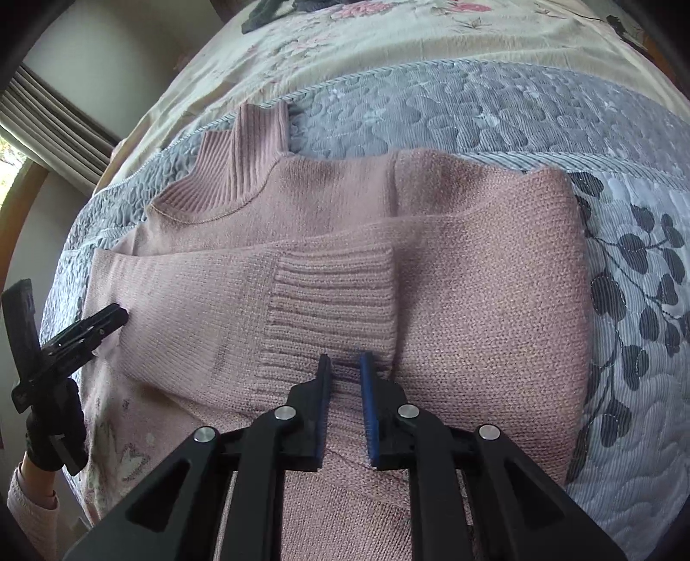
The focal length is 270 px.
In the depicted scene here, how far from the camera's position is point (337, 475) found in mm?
101

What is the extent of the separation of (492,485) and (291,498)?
0.349 ft

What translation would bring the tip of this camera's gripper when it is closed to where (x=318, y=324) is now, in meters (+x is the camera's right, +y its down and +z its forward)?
(-0.015, -0.021, 0.003)

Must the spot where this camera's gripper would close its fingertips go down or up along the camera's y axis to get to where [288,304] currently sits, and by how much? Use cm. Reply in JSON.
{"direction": "up", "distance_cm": 3.1}

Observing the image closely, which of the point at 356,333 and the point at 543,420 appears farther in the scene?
the point at 356,333

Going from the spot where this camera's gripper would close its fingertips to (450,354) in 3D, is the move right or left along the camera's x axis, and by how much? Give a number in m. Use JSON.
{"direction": "right", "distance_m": 0.042}

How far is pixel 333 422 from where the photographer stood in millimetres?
110

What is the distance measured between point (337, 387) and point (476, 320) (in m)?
0.068

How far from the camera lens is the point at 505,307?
9.2 cm

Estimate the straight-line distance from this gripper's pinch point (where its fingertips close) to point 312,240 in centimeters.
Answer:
7.6

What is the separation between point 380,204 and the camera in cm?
14.0

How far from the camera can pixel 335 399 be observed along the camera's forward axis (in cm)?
11.4

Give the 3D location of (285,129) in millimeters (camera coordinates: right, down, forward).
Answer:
(-60, -166, 225)

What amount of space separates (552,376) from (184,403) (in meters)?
0.214

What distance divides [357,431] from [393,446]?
0.137 ft

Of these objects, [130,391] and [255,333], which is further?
[130,391]

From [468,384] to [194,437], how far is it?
0.099m

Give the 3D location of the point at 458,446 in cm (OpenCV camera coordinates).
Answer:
(3.4, 4.6, 6.5)

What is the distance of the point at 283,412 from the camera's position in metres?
0.077

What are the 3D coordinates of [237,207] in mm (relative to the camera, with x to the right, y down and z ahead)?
(-92, -74, 205)

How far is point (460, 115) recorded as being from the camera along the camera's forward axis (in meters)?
0.151

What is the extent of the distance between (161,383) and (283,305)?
12.6 cm

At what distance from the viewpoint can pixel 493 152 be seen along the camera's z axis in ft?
0.436

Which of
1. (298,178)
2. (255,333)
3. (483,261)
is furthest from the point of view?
(298,178)

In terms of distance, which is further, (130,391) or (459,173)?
(130,391)

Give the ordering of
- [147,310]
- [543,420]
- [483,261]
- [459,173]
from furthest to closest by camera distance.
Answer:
[147,310] > [459,173] > [483,261] > [543,420]

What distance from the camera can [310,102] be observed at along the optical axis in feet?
0.797
